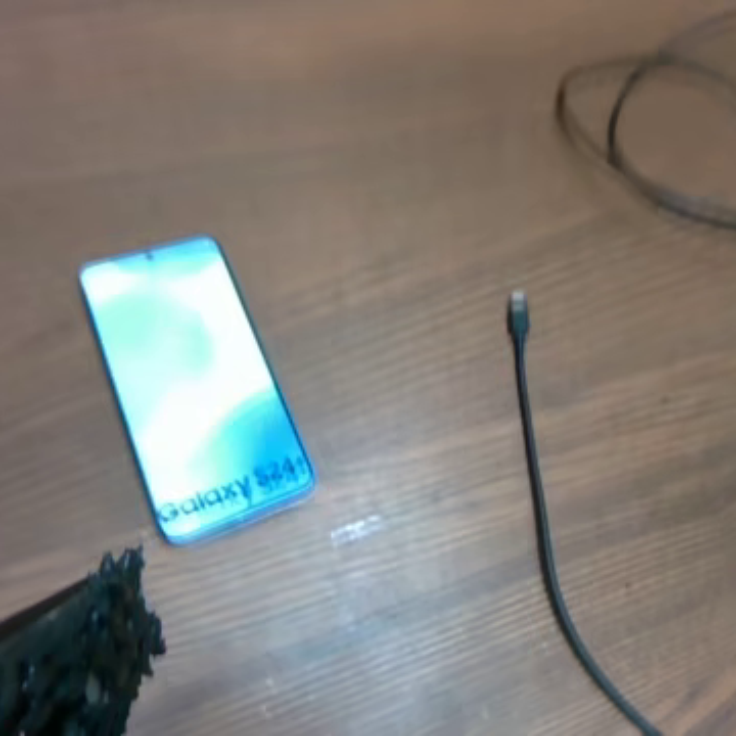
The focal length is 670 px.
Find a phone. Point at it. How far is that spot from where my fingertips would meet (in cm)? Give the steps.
Where the fingertips would meet: at (457, 604), depth ≈ 9.5 cm
Phone: at (227, 471), depth ≈ 32.0 cm
Forward = object depth - fingertip depth = 32.0 - 9.5 = 22.5 cm
Right of the fingertips ≈ -11.3 cm
Down from the fingertips ≈ 1.5 cm
Distance = √(forward² + right² + down²) = √(22.5² + (-11.3)² + 1.5²) = 25.2 cm
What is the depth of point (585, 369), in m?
0.403
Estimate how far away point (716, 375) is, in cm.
42.3
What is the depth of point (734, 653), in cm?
34.6
